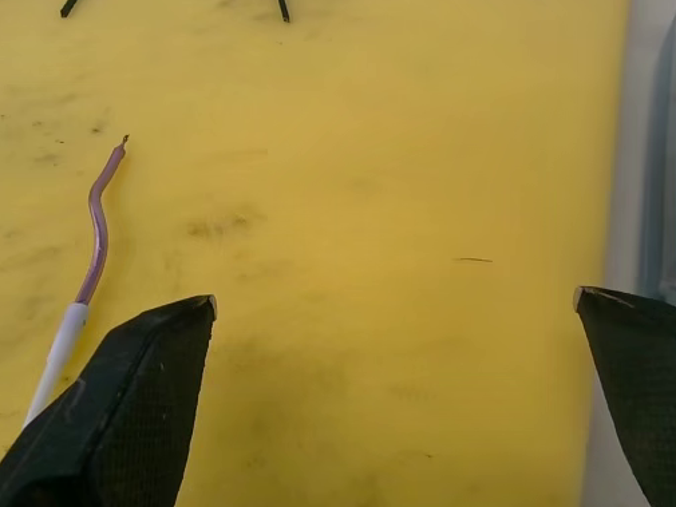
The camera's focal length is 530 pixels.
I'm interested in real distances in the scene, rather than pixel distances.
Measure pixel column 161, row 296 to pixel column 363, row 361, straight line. 5 cm
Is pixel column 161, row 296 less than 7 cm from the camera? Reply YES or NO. NO
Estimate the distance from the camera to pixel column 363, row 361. 11 cm
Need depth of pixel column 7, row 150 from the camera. 16 cm
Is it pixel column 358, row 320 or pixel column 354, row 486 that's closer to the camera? pixel column 354, row 486
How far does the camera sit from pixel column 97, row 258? 13 cm
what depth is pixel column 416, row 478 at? 10 cm
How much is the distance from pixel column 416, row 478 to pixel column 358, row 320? 4 cm
